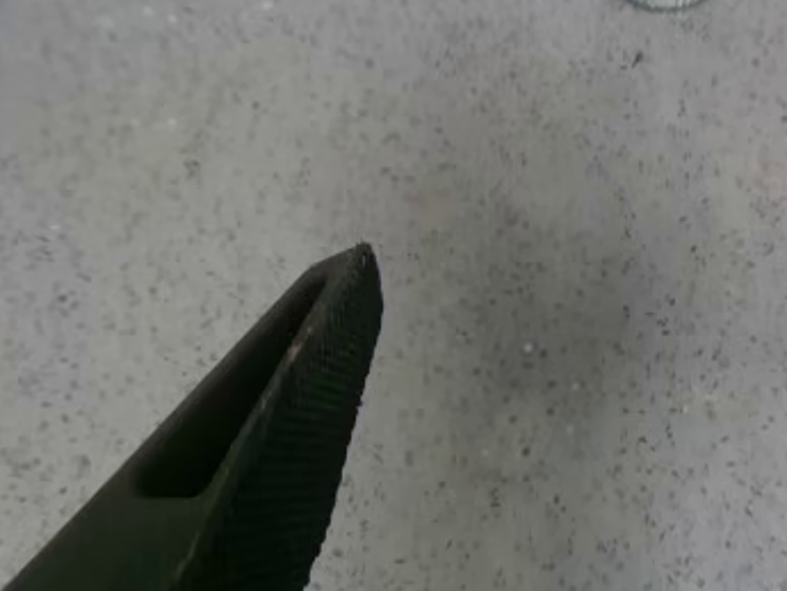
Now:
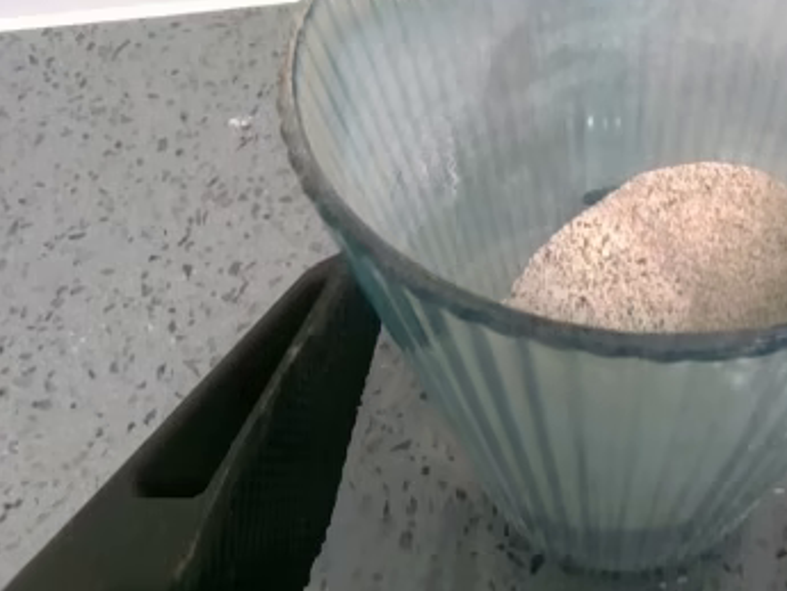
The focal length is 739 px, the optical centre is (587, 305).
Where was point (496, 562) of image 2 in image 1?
[604, 5]
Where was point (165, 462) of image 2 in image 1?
on the gripper
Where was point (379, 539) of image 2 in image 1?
out of view
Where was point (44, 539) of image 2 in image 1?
out of view
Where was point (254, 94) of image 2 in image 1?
out of view
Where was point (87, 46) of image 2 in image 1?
out of view
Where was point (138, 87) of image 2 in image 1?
out of view
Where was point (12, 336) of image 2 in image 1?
out of view
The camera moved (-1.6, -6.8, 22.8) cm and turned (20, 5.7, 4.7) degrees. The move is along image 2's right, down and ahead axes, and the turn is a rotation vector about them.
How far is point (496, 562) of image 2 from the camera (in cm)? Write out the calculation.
In image 1: (604, 5)
Lens distortion: small
Without the rotation = (604, 5) rotated by (-20, -5.7, -4.7) degrees = (518, 280)
Disparity in y = 280 - 562 = -282 px
Pixels from centre = 280 - 305 = -25 px
Depth = (focal length * move down - pixels from centre * move ahead) / disparity = (739 * (-6.8) - (-25) * 22.8) / (-282) = (-5025.2 - (-570)) / (-282) = -4455.2 / (-282) = 15.8 cm
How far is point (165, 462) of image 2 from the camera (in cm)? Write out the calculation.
In image 1: it moves with the camera, so can't triangulate
Depth ≈ 7.8 cm
